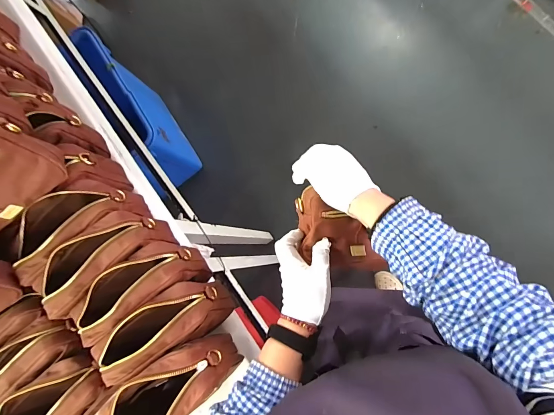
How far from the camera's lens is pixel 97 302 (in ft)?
1.566

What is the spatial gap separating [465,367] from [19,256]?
2.018ft

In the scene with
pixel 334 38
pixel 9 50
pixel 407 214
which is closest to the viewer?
pixel 407 214

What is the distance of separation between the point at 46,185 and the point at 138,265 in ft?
0.541

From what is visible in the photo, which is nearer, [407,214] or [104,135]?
[407,214]

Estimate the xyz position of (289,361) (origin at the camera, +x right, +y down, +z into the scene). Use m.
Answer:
(0.019, 0.204, 0.390)

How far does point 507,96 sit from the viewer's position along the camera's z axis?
1.284 meters

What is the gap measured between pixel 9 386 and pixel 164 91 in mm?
1346

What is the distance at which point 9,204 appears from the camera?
0.464 metres

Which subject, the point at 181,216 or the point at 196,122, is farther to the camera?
the point at 196,122

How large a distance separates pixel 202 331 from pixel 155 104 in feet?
3.811

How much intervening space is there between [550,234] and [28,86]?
5.909ft

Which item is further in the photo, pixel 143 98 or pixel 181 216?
pixel 143 98

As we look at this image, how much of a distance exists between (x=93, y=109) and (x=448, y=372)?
770mm

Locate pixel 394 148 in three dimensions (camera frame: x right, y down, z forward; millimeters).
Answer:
(550, -269, 1378)

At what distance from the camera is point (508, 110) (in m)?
1.287

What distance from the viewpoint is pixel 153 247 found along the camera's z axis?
46.9cm

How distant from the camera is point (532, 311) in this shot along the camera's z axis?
24.6 centimetres

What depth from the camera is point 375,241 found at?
0.366 metres

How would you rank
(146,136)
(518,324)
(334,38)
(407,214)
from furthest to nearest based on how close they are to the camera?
(334,38), (146,136), (407,214), (518,324)

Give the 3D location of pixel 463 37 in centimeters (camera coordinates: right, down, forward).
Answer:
(83.4, -74.8, 132.4)

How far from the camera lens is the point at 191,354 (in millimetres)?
425

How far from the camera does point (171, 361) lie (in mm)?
416
